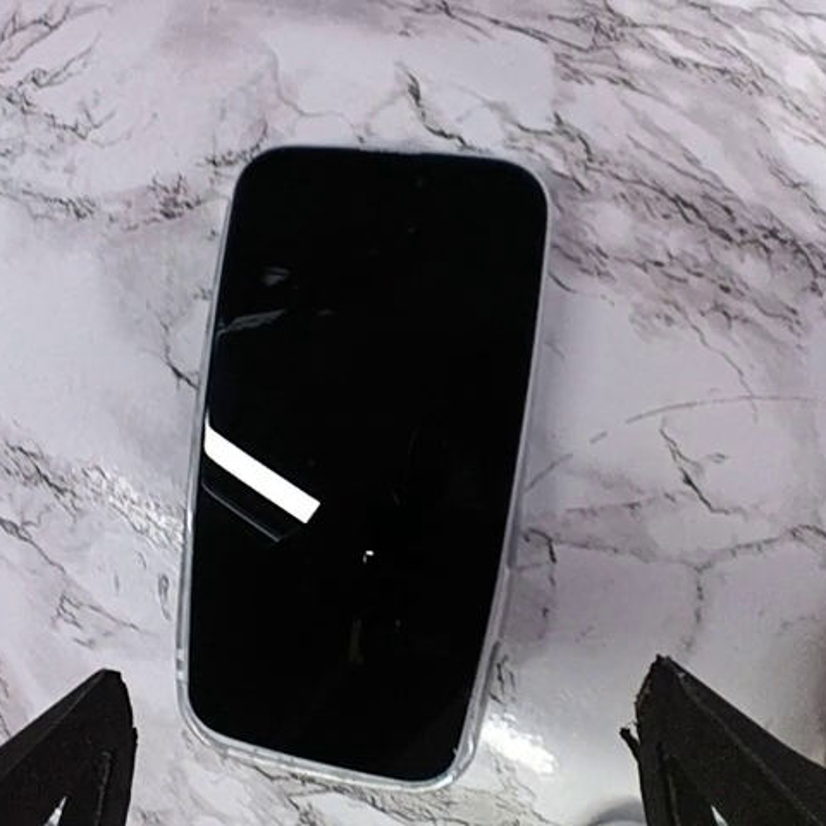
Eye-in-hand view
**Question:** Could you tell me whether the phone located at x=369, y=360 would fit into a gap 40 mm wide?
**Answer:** No.

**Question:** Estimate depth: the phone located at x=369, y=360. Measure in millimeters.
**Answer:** 123 mm.

